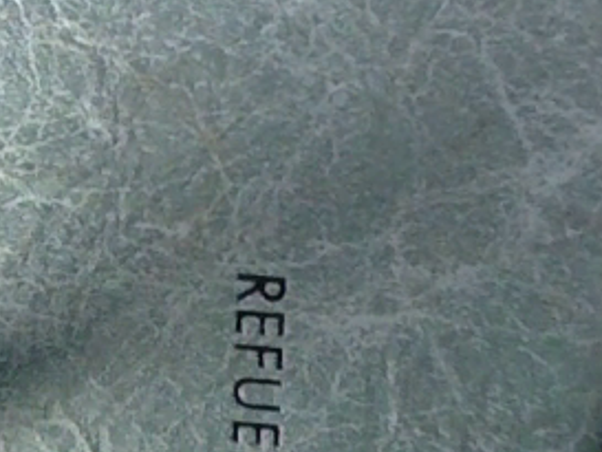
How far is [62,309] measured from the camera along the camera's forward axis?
3.16 inches

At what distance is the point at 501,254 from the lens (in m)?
0.08

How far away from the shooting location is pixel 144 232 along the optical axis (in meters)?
0.08

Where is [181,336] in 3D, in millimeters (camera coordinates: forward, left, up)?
(81, 11, -10)

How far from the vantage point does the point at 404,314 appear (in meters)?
0.08

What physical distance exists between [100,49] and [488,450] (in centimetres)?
5.1

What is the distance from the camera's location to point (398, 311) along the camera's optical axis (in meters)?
0.08

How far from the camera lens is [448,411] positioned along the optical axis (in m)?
0.08

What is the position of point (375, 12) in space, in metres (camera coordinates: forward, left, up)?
(0.072, -0.006, 0.018)

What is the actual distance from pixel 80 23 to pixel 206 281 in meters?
0.03

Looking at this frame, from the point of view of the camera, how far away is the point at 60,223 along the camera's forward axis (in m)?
0.08

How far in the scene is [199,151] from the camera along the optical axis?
0.08m

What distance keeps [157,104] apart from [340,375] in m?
0.03

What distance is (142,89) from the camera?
0.07 meters

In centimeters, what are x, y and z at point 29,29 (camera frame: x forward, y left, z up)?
(7.3, 2.4, 1.7)

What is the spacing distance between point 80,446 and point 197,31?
0.135 feet
